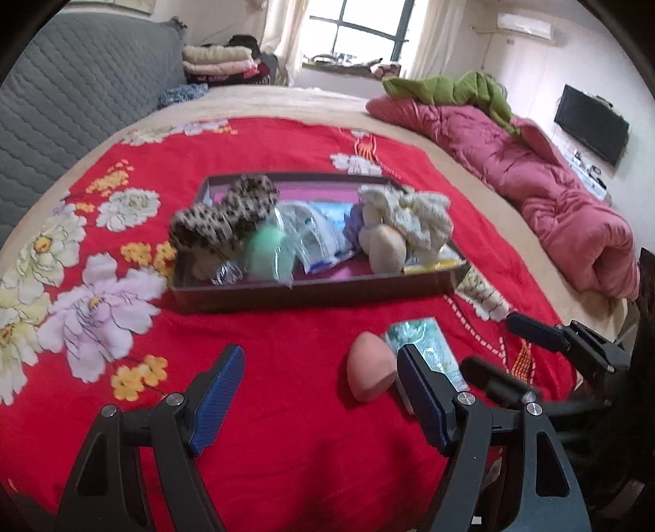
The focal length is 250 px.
I'd like to know the distance between the surface at (437,127) and the surface at (284,357). (Unit: cm) approximately 104.7 cm
Along the viewing direction, how far away is the surface at (437,127) in cm? approximately 81.1 cm
Give me the depth of the surface at (284,357). (Unit: cm) approximately 18.8 cm
